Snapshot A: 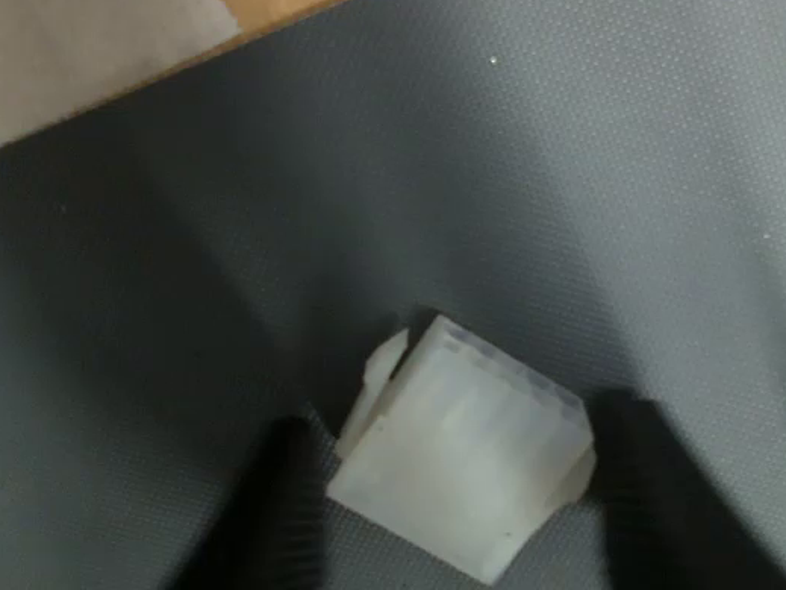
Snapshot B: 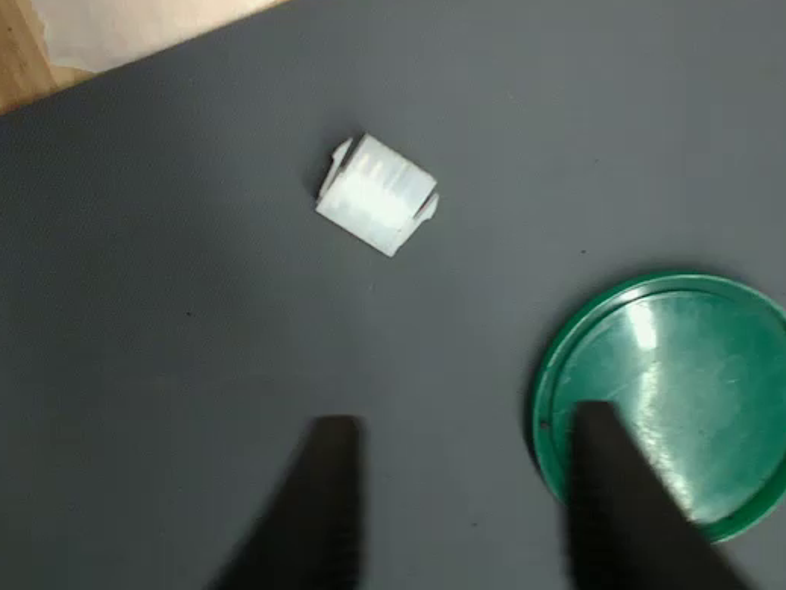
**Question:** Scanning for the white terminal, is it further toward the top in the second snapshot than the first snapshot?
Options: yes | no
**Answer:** yes

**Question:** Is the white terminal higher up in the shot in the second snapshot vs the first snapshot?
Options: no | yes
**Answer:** yes

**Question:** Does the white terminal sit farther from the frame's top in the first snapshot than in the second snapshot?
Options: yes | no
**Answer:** yes

